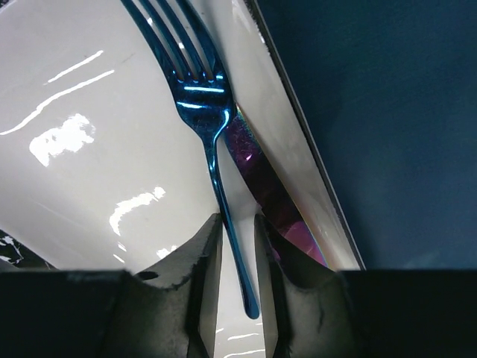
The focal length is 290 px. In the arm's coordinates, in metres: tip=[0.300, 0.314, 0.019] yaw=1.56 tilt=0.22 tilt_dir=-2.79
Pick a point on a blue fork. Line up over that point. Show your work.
Blue fork: at (203, 96)
Where the gripper would land: (238, 220)
Error right in the picture ≈ -0.012 m
Error up in the picture ≈ 0.066 m
Picture right, in the arm's axes = (cos(yaw), sin(yaw)) = (cos(1.56), sin(1.56)) = (0.011, 1.000)
Picture up, in the arm's axes = (-sin(yaw), cos(yaw)) = (-1.000, 0.011)
Move = error right × picture right + error up × picture up = -0.012 × (0.011, 1.000) + 0.066 × (-1.000, 0.011) = (-0.066, -0.011) m
New position = tip + move = (0.300, 0.314) + (-0.066, -0.011) = (0.234, 0.303) m
Distance to move = √((-0.066)² + (-0.011)²) = 0.067 m
Already lined up (within 0.02 m)? 0.067 ≥ 0.02, so no
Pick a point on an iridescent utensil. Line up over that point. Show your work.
Iridescent utensil: at (264, 183)
Where the gripper would land: (238, 220)
Error right in the picture ≈ 0.012 m
Error up in the picture ≈ 0.025 m
Picture right, in the arm's axes = (cos(yaw), sin(yaw)) = (cos(1.56), sin(1.56)) = (0.011, 1.000)
Picture up, in the arm's axes = (-sin(yaw), cos(yaw)) = (-1.000, 0.011)
Move = error right × picture right + error up × picture up = 0.012 × (0.011, 1.000) + 0.025 × (-1.000, 0.011) = (-0.025, 0.012) m
New position = tip + move = (0.300, 0.314) + (-0.025, 0.012) = (0.275, 0.326) m
Distance to move = √((-0.025)² + 0.012²) = 0.028 m
Already lined up (within 0.02 m)? 0.028 ≥ 0.02, so no
